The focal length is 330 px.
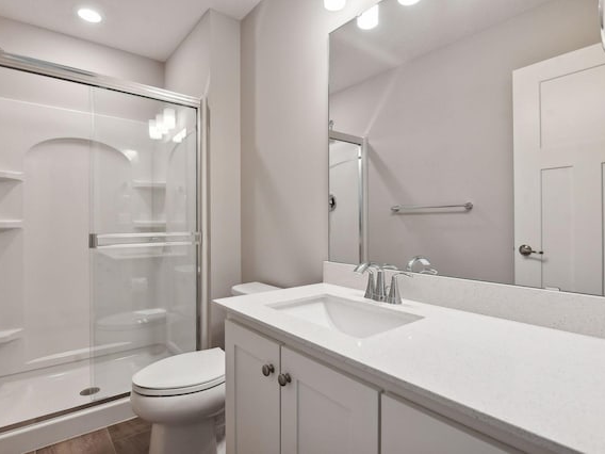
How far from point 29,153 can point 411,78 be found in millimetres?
2663

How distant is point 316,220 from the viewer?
5.75ft

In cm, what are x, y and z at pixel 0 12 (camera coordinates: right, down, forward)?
(-207, -147, 223)

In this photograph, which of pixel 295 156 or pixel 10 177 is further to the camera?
pixel 10 177

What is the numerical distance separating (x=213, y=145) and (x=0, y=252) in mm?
1668

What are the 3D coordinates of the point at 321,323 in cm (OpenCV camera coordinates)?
(7, 37, 130)

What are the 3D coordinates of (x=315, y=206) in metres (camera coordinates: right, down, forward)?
(0.07, -0.11, 1.76)

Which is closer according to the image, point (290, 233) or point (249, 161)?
point (290, 233)

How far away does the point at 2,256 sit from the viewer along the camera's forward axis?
2283mm

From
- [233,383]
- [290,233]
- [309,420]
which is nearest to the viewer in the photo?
[309,420]

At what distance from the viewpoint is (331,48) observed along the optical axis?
1.63m

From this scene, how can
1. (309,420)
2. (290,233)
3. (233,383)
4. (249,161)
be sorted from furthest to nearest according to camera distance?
(249,161), (290,233), (233,383), (309,420)

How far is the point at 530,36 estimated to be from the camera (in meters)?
1.02

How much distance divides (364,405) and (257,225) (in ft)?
5.23

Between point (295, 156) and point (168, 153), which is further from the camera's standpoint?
point (168, 153)

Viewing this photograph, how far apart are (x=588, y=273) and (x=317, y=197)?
1114 mm

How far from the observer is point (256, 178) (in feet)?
7.23

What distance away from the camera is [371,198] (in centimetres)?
147

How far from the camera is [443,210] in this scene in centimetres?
122

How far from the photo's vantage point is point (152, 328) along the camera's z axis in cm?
234

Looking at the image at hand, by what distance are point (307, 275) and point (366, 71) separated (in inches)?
40.9

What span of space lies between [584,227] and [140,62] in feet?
10.8

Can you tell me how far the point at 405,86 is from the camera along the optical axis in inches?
52.9
